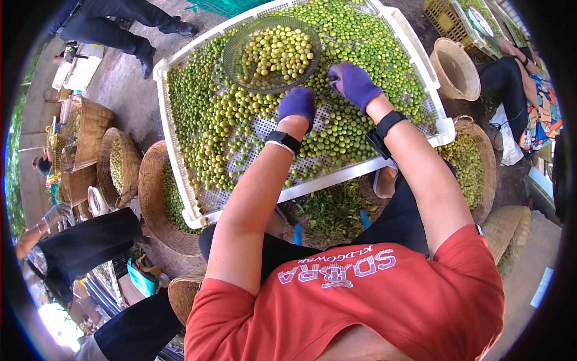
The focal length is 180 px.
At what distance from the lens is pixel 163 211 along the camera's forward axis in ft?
2.825

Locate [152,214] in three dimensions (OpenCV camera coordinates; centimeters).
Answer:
(-72.1, 20.3, 78.7)

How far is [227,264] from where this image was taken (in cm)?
22.1

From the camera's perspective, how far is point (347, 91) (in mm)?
327

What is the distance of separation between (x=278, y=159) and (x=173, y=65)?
56.5cm

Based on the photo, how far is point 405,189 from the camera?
1.047 feet

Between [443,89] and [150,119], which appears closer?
[443,89]

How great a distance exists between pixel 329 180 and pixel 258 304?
0.308 meters

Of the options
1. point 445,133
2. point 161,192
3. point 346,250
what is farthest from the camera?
point 161,192

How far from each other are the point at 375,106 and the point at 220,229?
0.340m

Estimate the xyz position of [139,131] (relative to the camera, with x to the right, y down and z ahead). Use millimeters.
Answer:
(-978, -303, 910)

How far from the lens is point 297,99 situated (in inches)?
14.00

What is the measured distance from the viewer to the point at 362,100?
0.311 meters

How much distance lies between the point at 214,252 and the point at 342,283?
18.4 cm

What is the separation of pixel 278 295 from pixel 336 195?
0.579 metres

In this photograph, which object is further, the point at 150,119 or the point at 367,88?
the point at 150,119

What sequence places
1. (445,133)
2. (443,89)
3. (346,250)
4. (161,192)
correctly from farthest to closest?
(161,192)
(443,89)
(445,133)
(346,250)

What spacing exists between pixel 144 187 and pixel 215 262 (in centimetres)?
83.8

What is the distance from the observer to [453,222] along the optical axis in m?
0.168

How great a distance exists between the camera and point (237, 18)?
39.9 centimetres

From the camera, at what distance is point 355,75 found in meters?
0.306

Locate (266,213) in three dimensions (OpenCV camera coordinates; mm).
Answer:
(-34, 62, 308)

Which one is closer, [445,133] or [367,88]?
[367,88]
